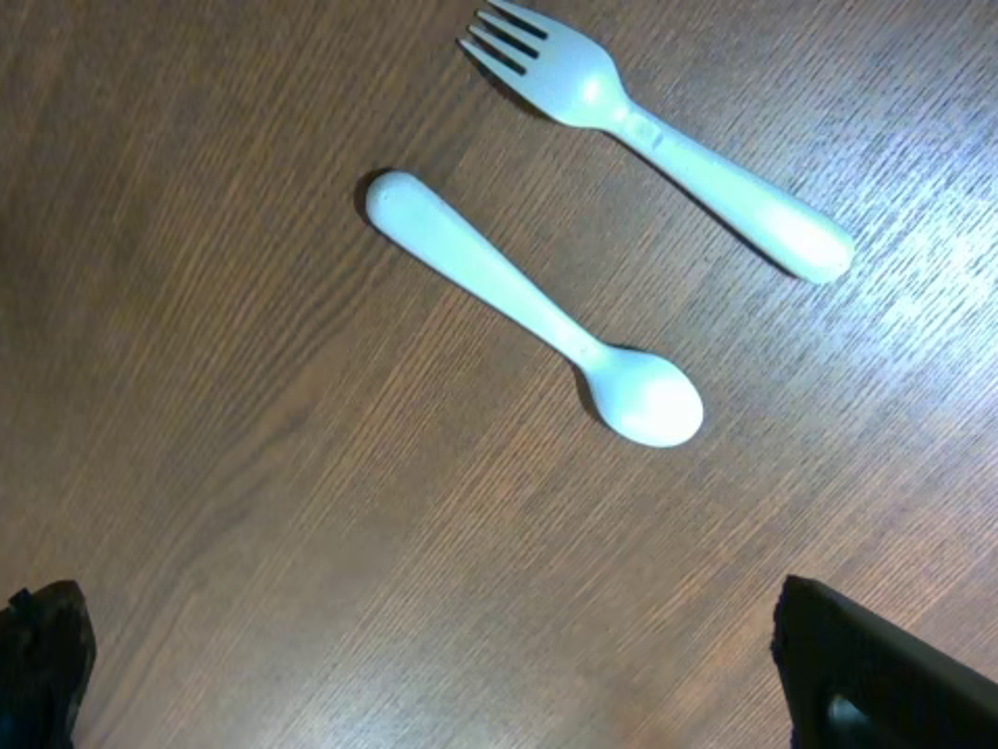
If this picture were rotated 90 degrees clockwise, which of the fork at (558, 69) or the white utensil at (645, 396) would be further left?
the white utensil
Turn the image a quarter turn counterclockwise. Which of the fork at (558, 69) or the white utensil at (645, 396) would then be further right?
the white utensil
